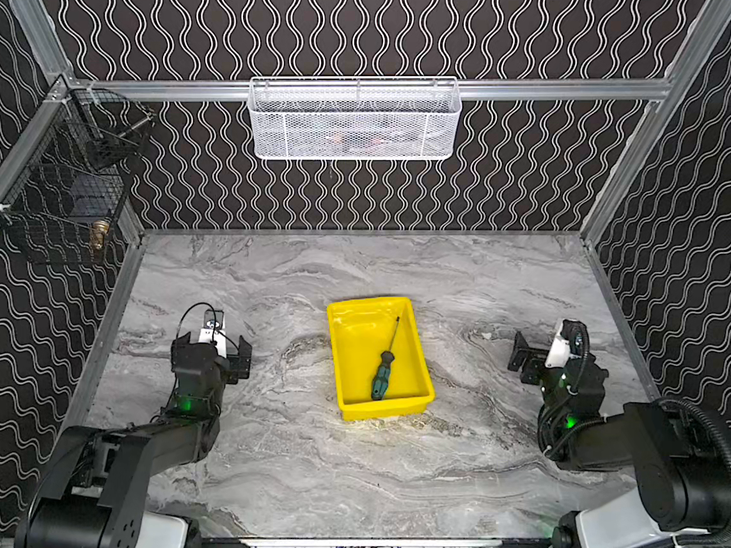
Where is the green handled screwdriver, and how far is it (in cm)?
(380, 384), 92.7 cm
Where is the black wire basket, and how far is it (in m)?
(70, 189), 0.930 m
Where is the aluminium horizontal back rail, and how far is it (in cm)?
(77, 90), 92.7 cm
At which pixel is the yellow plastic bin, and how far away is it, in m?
(361, 332), 1.041 m
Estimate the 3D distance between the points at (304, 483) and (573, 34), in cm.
96.6
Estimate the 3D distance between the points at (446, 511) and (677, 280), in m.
0.64
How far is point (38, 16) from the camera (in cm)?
83.1
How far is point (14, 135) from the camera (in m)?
0.82
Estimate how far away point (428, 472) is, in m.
0.86
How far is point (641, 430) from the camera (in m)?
0.51
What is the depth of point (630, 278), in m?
1.09
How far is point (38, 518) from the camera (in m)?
0.44
